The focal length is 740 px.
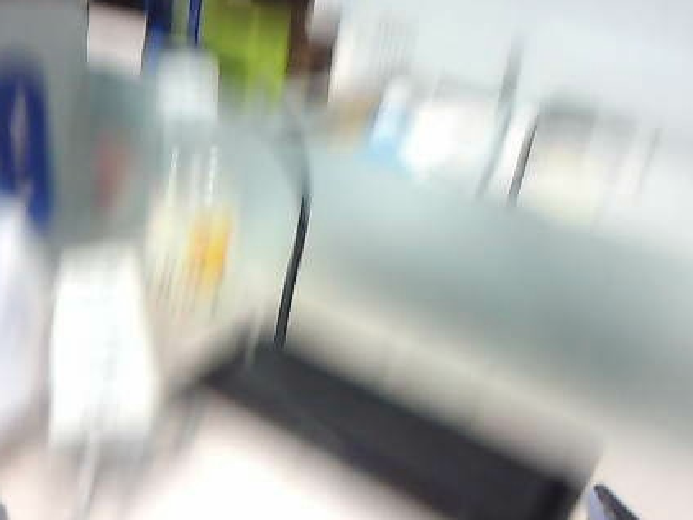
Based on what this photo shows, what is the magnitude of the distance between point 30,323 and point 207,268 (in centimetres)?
11.7

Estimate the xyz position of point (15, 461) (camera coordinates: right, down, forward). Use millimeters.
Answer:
(-191, 116, 447)

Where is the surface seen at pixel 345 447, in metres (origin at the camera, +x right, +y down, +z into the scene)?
(0.000, 0.113, 0.464)

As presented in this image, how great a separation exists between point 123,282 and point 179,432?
137 millimetres

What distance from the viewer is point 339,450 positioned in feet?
1.513

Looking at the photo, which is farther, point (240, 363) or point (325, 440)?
point (240, 363)

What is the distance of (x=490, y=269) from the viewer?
0.520m

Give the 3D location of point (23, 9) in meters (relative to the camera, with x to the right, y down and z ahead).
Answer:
(-0.256, -0.200, 0.588)

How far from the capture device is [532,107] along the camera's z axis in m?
0.627

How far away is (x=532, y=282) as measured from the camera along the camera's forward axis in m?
0.505

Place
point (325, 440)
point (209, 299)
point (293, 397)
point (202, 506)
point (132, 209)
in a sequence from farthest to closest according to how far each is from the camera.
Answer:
1. point (132, 209)
2. point (209, 299)
3. point (293, 397)
4. point (325, 440)
5. point (202, 506)

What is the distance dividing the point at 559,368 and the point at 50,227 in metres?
0.470

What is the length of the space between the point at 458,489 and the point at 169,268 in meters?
0.247

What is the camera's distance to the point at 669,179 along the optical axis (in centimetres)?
56.2

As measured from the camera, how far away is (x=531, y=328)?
1.708ft

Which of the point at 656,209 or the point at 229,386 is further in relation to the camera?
the point at 229,386

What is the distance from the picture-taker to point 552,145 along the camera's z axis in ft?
1.962

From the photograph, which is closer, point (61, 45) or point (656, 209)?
point (656, 209)

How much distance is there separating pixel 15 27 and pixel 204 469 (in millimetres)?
383

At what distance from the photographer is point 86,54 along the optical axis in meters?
0.652

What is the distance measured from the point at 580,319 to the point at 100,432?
0.997 ft

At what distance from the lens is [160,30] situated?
2.573 ft

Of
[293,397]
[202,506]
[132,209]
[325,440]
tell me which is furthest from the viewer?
[132,209]
